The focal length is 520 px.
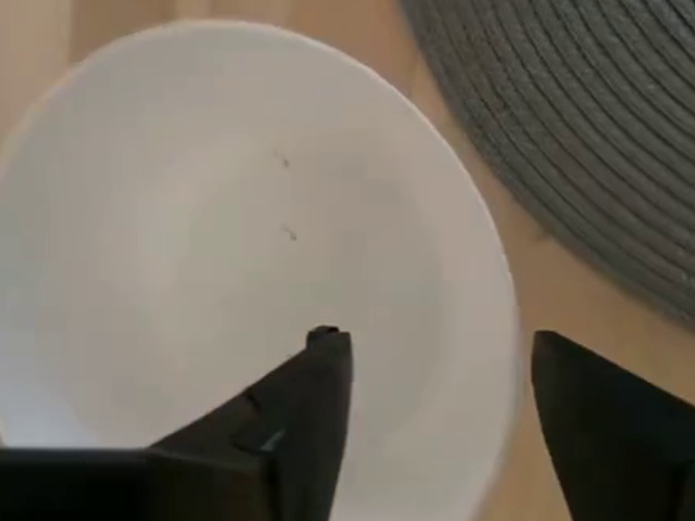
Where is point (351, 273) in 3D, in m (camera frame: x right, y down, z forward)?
(0.002, 0.004, 0.178)

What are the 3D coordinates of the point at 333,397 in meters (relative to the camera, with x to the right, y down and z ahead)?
(-0.002, 0.020, 0.075)

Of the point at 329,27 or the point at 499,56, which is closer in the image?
the point at 499,56

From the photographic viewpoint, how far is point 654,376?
15.7 cm

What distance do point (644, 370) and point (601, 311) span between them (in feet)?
0.078

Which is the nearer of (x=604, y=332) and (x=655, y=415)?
(x=655, y=415)

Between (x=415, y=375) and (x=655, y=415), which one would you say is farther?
(x=415, y=375)

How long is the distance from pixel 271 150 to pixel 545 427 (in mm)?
118

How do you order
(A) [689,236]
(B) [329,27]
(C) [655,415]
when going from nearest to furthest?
1. (C) [655,415]
2. (A) [689,236]
3. (B) [329,27]

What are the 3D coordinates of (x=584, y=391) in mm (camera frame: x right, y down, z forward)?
(37, 21, 77)

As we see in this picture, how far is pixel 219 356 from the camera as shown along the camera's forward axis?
0.626ft

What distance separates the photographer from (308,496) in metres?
0.064

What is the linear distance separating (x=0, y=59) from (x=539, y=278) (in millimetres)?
240

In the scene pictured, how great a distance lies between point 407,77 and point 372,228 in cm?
5.3

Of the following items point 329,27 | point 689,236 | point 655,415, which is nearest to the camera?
point 655,415

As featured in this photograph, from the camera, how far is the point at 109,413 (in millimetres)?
183

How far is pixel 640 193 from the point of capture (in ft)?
0.498

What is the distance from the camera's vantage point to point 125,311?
0.614 ft

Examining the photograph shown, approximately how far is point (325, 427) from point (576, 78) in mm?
136

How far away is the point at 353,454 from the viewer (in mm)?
175

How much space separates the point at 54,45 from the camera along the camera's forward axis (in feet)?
0.733

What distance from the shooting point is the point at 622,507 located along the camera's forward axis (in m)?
0.067

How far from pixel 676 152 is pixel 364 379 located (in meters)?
0.125
